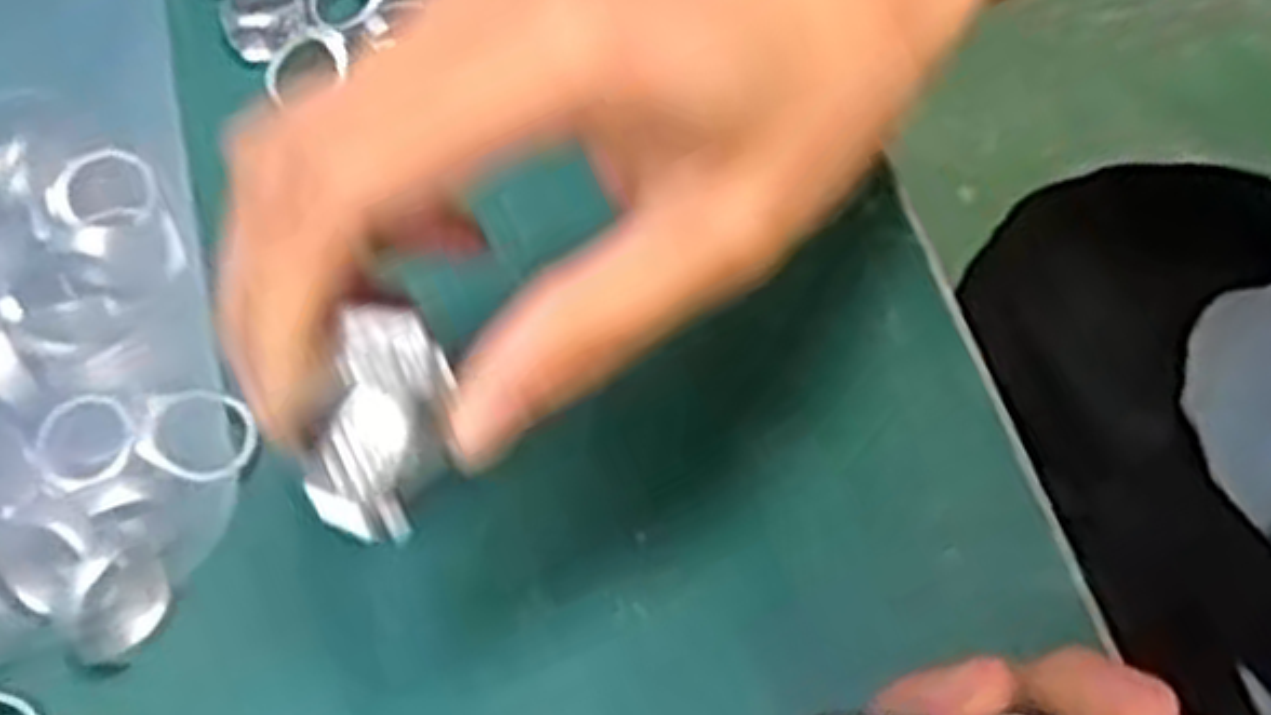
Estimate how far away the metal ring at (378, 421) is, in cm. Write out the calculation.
Endpoints: (415, 307), (356, 540)
True size ≈ 3.6 cm
Size in the image = √((415 - 356)² + (540 - 307)²) = 240 px
Focal length ≈ 1680 px
Distance from the camera = focal length · true size / size in the image = 1680 · 3.6 / 240 = 25.2 cm
